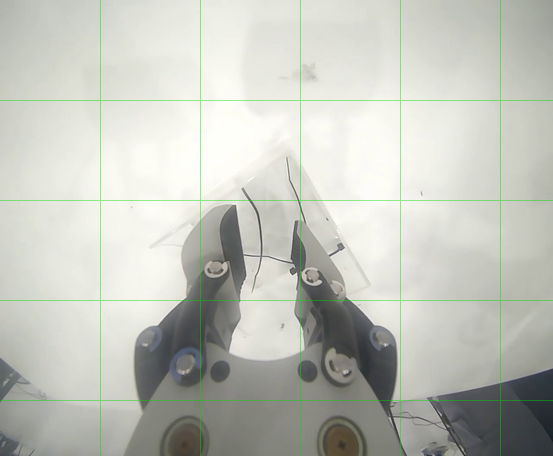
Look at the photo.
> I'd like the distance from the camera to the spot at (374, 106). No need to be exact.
about 12 cm
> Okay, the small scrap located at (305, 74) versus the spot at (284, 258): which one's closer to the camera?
the small scrap located at (305, 74)
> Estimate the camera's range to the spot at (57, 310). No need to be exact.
about 21 cm
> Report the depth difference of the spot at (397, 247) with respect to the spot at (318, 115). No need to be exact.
about 4 cm
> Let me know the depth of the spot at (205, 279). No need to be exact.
about 8 cm
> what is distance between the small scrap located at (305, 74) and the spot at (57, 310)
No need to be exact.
about 33 cm
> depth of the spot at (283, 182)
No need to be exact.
about 14 cm
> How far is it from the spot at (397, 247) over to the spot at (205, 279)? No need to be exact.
about 15 cm
